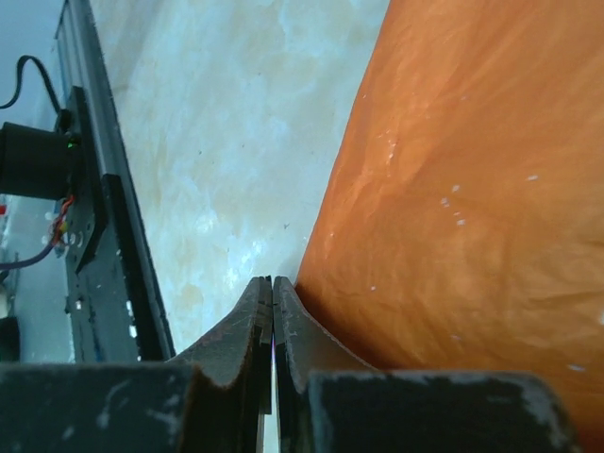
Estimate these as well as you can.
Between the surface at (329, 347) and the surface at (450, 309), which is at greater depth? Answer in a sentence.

Out of the surface at (329, 347) and the surface at (450, 309), the one further from the camera is the surface at (450, 309).

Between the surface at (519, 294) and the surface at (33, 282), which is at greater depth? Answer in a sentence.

Out of the surface at (519, 294) and the surface at (33, 282), the one further from the camera is the surface at (33, 282).

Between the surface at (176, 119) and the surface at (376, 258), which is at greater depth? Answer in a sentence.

Out of the surface at (176, 119) and the surface at (376, 258), the one further from the camera is the surface at (176, 119).

